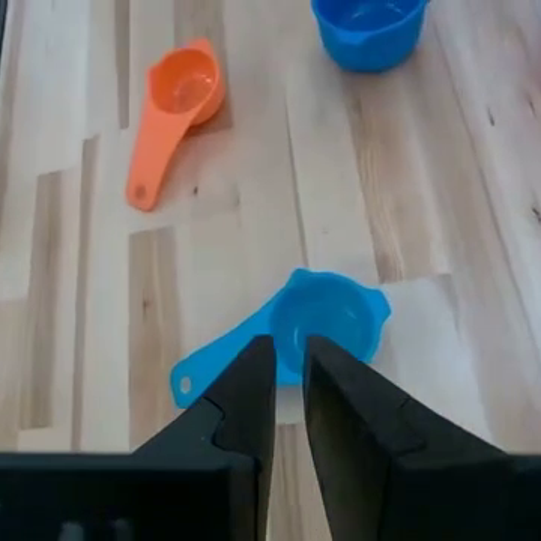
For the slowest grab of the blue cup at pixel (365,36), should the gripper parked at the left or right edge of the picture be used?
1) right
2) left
2) left
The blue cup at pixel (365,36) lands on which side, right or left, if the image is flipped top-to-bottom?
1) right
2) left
1) right
